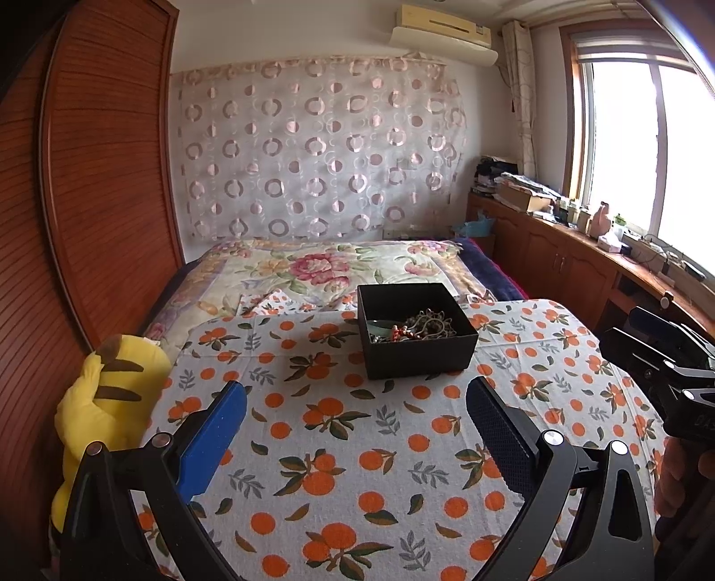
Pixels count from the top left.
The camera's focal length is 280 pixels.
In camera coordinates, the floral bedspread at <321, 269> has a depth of 120 centimetres.
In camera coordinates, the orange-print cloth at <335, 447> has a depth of 23 centimetres.
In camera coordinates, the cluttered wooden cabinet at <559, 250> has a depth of 125 centimetres.
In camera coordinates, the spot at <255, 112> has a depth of 156 centimetres.
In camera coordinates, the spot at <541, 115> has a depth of 141 centimetres.
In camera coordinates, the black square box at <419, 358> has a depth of 30 centimetres.
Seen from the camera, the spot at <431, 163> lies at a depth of 194 centimetres.
